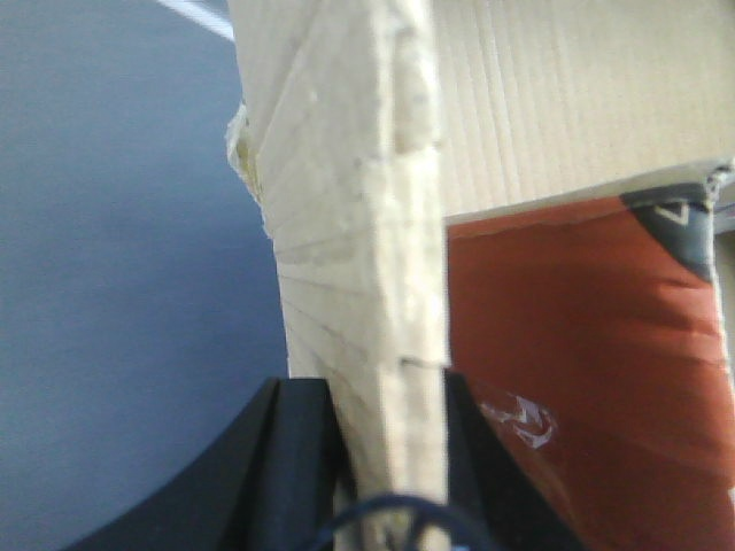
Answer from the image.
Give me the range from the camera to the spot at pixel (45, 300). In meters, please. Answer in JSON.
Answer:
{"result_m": 0.465}
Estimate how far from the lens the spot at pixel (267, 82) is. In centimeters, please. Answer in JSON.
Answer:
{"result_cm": 14.3}
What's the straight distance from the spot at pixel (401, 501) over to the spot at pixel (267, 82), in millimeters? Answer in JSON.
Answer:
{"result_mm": 107}
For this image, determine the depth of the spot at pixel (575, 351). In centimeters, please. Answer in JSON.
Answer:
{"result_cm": 14.9}
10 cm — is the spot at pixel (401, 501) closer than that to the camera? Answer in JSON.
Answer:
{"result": true}
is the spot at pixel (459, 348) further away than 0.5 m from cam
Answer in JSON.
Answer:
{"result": false}
